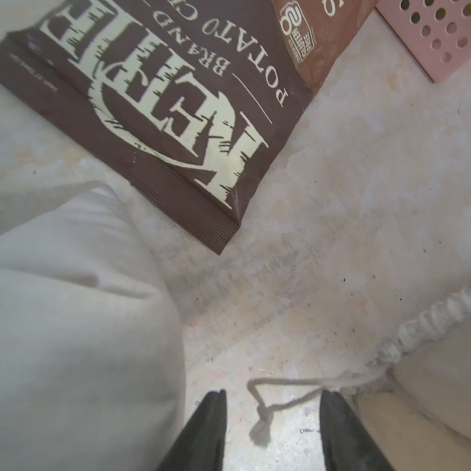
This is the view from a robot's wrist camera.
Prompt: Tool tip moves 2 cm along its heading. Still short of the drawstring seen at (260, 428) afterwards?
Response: Yes.

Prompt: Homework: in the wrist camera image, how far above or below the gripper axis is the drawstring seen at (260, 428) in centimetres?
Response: Go 8.7 cm down.

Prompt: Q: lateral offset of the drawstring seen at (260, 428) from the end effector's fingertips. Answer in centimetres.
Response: Probably 0.3 cm left.

